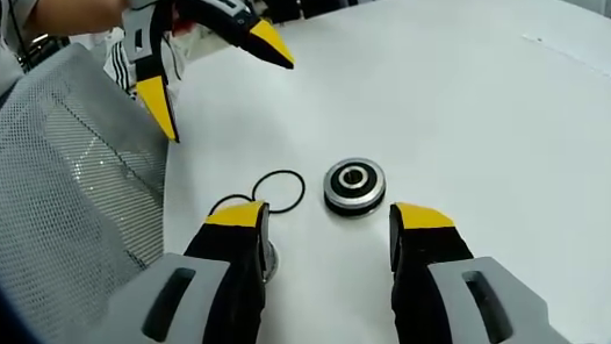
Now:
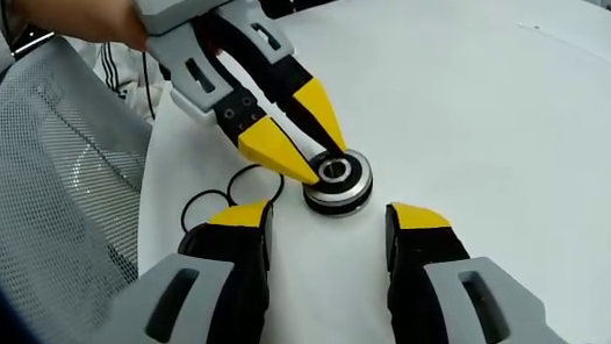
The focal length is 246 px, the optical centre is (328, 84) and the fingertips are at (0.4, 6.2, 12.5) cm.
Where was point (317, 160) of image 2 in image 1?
[337, 168]
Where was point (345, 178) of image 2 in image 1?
[362, 184]
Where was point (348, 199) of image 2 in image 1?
[364, 203]
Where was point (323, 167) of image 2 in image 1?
[343, 174]
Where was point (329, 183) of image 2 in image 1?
[348, 188]
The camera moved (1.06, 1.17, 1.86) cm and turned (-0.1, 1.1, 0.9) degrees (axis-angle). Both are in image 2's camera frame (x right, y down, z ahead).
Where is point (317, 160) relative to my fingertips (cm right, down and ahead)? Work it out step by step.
Match in image 1: (337, 168)
Lens distortion: small
Without the rotation = (337, 168) rotated by (0.1, -1.1, -0.9) degrees = (334, 167)
Parallax in x = 334 − 317 = 17 px
Pixels from centre = 334 − 328 = 6 px
Depth = (focal length × move right − pixels from centre × move ahead) / parallax = (246 × 1.06 − 6 × 1.86) / 17 = (260.76 − 11.16) / 17 = 249.6 / 17 = 14.7 cm
Right of the camera ≈ -0.7 cm
Down from the camera ≈ 4.7 cm
From the fingertips = (right, down, depth) − fingertips = (-0.7, 4.7, 14.7) − (0.4, 6.2, 12.5) = (-1.1, -1.5, 2.2) cm
If I closed now, would that point be between the fingertips? no
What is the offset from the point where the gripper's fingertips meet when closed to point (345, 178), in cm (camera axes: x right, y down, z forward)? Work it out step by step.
Match in image 1: (362, 184)
Lens distortion: too large to triangulate
Estimated depth ≈ 13.1 cm
Right of the camera ≈ 1.0 cm
Down from the camera ≈ 5.3 cm
From the fingertips = (right, down, depth) − fingertips = (1.0, 5.3, 13.1) − (0.4, 6.2, 12.5) = (0.6, -0.9, 0.6) cm
If I closed now, would that point be between the fingertips? maybe
